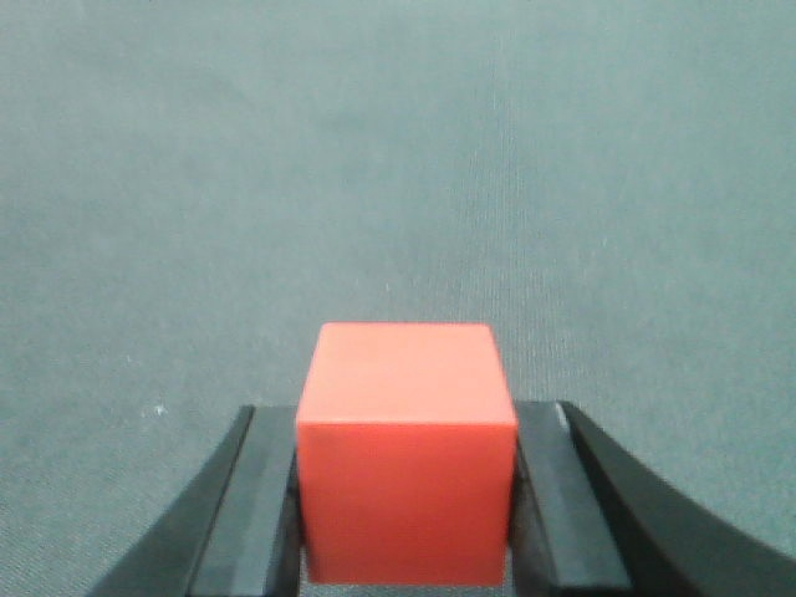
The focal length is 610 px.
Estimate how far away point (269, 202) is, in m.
0.435
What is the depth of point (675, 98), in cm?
50.2
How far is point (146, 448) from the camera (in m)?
0.296
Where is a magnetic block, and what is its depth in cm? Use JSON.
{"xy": [407, 419], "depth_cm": 9.2}
